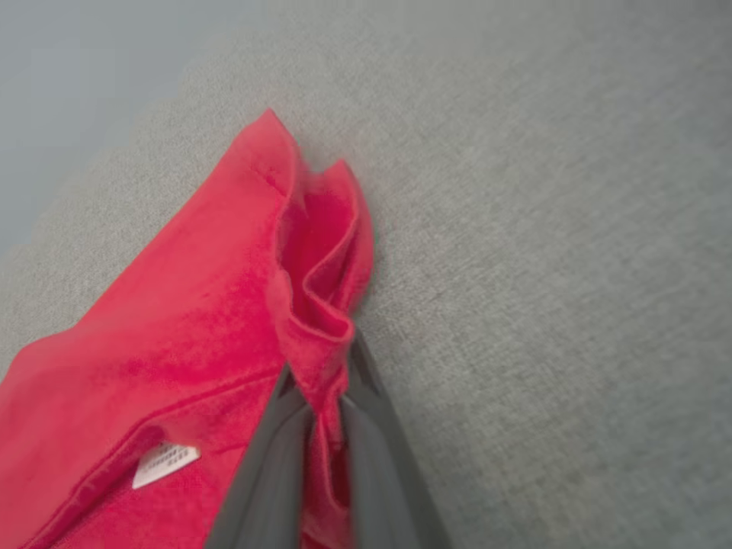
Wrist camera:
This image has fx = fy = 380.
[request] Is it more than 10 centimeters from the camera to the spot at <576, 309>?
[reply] No.
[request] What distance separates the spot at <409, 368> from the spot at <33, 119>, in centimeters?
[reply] Roughly 62.8 centimeters.
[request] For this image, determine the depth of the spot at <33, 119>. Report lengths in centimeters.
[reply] I'd estimate 46.3 centimeters.
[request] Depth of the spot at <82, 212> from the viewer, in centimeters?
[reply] About 22.8 centimeters from the camera.
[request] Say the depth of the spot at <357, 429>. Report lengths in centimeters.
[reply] Somewhere near 6.8 centimeters.
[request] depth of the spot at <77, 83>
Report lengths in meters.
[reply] Roughly 0.458 meters from the viewpoint.
